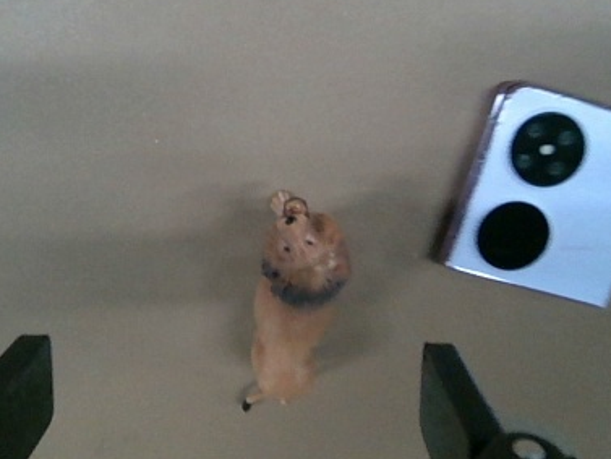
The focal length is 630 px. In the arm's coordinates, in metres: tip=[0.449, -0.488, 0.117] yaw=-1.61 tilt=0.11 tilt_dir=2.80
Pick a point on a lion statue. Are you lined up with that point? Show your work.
Lion statue: pixel (297, 305)
Spot straight below the gripper: (263, 226)
Error right in the picture ≈ 0.015 m
Error up in the picture ≈ -0.008 m
Picture right, in the arm's axes = (cos(yaw), sin(yaw)) = (cos(-1.61), sin(-1.61)) = (-0.039, -0.999)
Picture up, in the arm's axes = (-sin(yaw), cos(yaw)) = (0.999, -0.039)
Move = error right × picture right + error up × picture up = 0.015 × (-0.039, -0.999) + (-0.008) × (0.999, -0.039) = (-0.009, -0.015) m
Goal = tip + move = (0.449, -0.488) + (-0.009, -0.015) = (0.440, -0.503) m
Distance to move = √((-0.009)² + (-0.015)²) = 0.017 m
Lined up (within 0.02 m)? 0.017 < 0.02, so yes
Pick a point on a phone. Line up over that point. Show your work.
Phone: pixel (556, 216)
Spot straight below the gripper: (263, 226)
Error right in the picture ≈ 0.125 m
Error up in the picture ≈ 0.008 m
Picture right, in the arm's axes = (cos(yaw), sin(yaw)) = (cos(-1.61), sin(-1.61)) = (-0.039, -0.999)
Picture up, in the arm's axes = (-sin(yaw), cos(yaw)) = (0.999, -0.039)
Move = error right × picture right + error up × picture up = 0.125 × (-0.039, -0.999) + 0.008 × (0.999, -0.039) = (0.003, -0.125) m
Goal = tip + move = (0.449, -0.488) + (0.003, -0.125) = (0.452, -0.613) m
Distance to move = √(0.003² + (-0.125)²) = 0.125 m
Already lined up (within 0.02 m)? 0.125 ≥ 0.02, so no
